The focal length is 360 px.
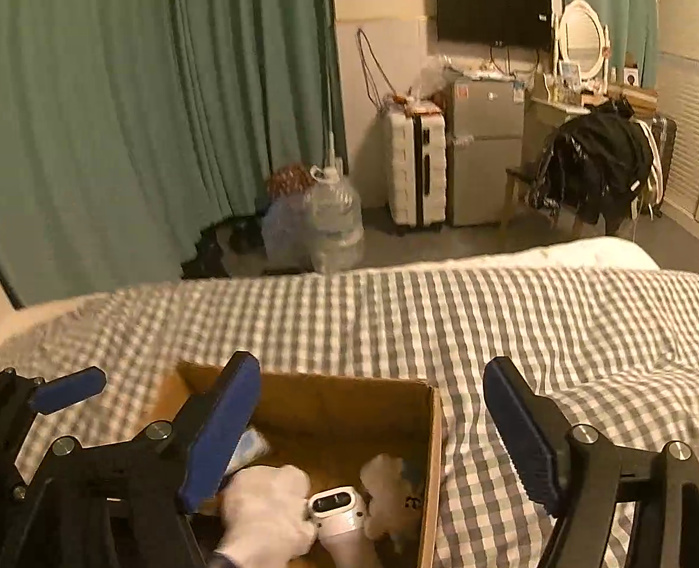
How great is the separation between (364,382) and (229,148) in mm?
2180

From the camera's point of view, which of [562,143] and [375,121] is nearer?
[562,143]

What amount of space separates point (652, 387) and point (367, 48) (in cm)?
206.7

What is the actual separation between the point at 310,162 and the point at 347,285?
1.93 metres

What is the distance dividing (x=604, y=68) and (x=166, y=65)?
2696 mm

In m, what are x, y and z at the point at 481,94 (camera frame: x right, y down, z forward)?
(0.644, -0.932, 1.531)

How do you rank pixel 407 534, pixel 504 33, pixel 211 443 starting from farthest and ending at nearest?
pixel 504 33 > pixel 407 534 > pixel 211 443

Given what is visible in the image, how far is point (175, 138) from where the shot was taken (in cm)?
176.0

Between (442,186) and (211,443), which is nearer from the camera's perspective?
(211,443)

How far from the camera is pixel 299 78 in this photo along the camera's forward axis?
189.2 cm

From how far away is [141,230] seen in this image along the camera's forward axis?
4.498 feet

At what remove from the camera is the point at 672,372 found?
28.2 centimetres

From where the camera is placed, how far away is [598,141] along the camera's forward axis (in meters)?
0.94

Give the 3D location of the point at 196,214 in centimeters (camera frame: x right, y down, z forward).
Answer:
(-93.4, -41.1, 204.7)

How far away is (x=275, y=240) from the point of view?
6.046 feet

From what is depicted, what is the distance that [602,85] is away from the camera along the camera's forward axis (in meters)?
1.60

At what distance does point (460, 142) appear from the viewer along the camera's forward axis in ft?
5.45

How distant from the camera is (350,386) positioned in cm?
25.2

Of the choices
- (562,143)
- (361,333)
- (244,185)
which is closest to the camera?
(361,333)

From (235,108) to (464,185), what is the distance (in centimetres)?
142.2

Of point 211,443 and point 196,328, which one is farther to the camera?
point 196,328

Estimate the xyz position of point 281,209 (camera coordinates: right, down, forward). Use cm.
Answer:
(-35.9, -38.8, 186.1)

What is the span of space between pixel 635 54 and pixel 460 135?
1.65 meters
